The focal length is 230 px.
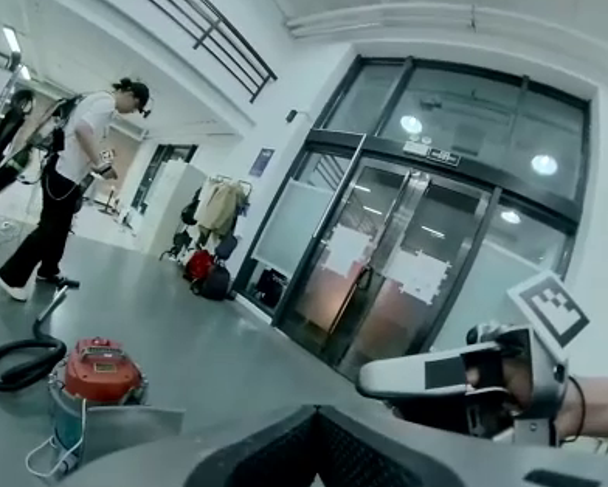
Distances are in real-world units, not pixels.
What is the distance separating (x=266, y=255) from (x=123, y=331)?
2.156m

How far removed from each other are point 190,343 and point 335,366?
5.160 feet

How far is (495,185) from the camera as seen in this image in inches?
78.90

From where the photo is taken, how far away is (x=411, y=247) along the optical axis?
2.329 metres

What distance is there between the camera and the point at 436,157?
2.393 m

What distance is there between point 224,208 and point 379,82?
10.159ft

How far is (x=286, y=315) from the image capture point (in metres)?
2.861

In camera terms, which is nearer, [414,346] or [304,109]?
[414,346]

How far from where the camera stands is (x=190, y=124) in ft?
16.112

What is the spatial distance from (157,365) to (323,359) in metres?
1.796

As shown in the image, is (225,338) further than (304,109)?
No

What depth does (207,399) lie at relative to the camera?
3.684 feet

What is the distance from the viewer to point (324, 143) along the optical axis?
328.5 cm

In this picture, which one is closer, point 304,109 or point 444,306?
point 444,306

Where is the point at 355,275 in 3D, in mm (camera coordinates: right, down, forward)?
(580, 347, 2556)

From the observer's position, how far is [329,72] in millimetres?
3435

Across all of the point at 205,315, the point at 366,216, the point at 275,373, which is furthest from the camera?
the point at 366,216

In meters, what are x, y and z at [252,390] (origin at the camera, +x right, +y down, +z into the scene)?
(-0.377, 1.009, 1.413)

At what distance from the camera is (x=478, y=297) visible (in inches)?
73.04

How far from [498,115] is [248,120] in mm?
3658

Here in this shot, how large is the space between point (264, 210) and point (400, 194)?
6.056ft

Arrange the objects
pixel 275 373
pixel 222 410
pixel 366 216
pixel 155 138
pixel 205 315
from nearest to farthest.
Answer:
pixel 222 410 → pixel 275 373 → pixel 205 315 → pixel 366 216 → pixel 155 138

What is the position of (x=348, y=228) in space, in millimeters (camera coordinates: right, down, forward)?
(521, -181, 2769)
